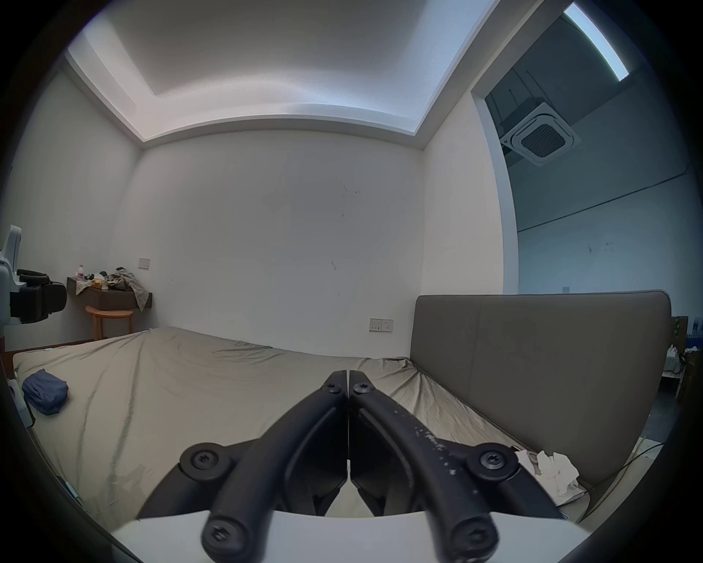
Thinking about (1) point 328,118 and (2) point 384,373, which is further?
(1) point 328,118

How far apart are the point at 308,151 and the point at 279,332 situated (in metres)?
1.51

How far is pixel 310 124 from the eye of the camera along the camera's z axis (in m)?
1.49

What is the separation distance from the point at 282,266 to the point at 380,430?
4.949 feet

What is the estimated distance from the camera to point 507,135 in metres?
1.91

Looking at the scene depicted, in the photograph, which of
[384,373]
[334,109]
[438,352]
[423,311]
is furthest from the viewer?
[334,109]

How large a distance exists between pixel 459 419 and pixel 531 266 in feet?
16.58

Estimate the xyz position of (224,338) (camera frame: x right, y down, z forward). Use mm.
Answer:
(-978, 434, 1377)

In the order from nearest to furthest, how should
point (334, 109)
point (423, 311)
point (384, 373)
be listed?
point (384, 373) < point (423, 311) < point (334, 109)

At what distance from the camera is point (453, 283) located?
3.732 feet

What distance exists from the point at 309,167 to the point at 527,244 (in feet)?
17.20

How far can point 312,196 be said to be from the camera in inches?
60.11

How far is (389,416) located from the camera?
65 millimetres

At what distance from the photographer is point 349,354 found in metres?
1.49

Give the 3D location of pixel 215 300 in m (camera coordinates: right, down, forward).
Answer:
(-1.061, 0.138, 1.389)

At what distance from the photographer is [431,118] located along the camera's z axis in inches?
49.50

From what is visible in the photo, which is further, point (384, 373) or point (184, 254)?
point (184, 254)

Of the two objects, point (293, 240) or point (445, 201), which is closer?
point (445, 201)

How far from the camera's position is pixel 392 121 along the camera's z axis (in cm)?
157.2

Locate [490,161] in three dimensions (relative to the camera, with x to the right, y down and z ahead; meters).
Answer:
(0.714, -0.624, 0.796)

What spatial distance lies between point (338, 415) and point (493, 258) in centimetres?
99.9

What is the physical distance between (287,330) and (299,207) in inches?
36.82

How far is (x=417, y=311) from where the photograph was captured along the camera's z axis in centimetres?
145.4
